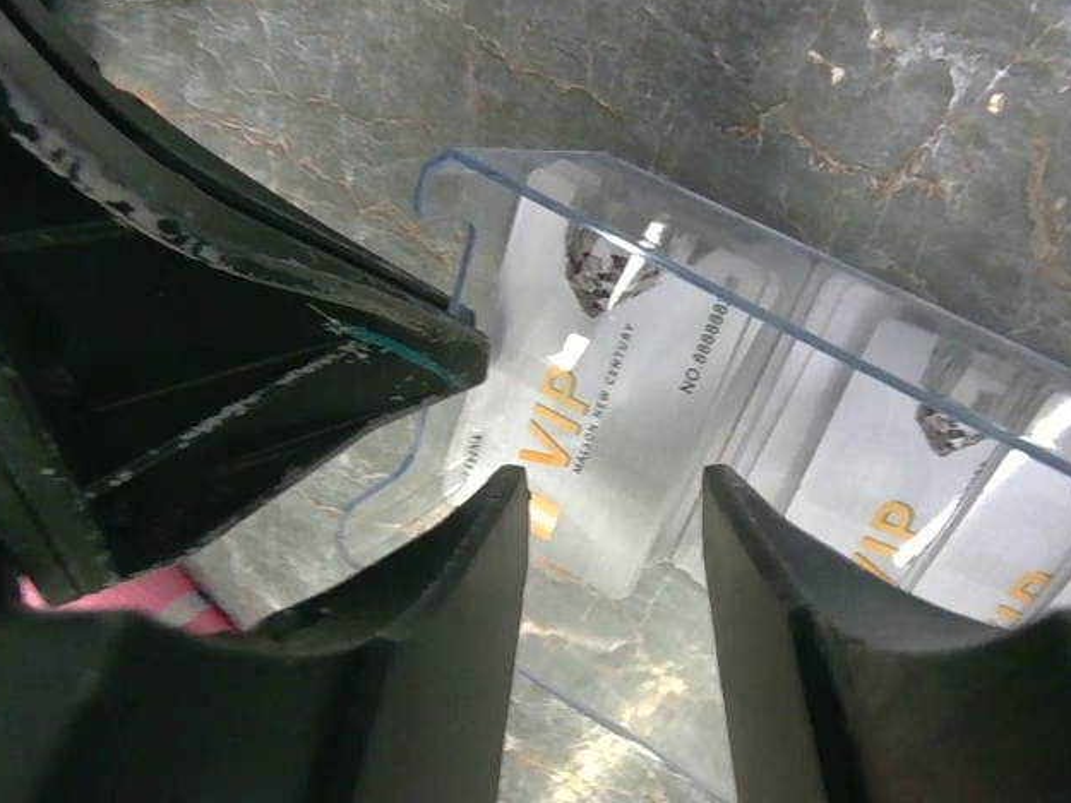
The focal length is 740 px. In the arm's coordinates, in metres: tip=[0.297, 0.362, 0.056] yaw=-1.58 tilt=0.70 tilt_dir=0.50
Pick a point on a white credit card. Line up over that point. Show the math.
White credit card: pixel (900, 459)
Where the gripper would land: (639, 458)
Error right in the picture ≈ 0.052 m
Error up in the picture ≈ -0.002 m
Picture right, in the arm's axes = (cos(yaw), sin(yaw)) = (cos(-1.58), sin(-1.58)) = (-0.009, -1.000)
Picture up, in the arm's axes = (-sin(yaw), cos(yaw)) = (1.000, -0.009)
Move = error right * picture right + error up * picture up = 0.052 * (-0.009, -1.000) + (-0.002) * (1.000, -0.009) = (-0.002, -0.052) m
Goal = tip + move = (0.297, 0.362) + (-0.002, -0.052) = (0.295, 0.310) m
Distance to move = sqrt((-0.002)^2 + (-0.052)^2) = 0.052 m
Lined up before moving (within 0.02 m)? 0.052 >= 0.02, so no
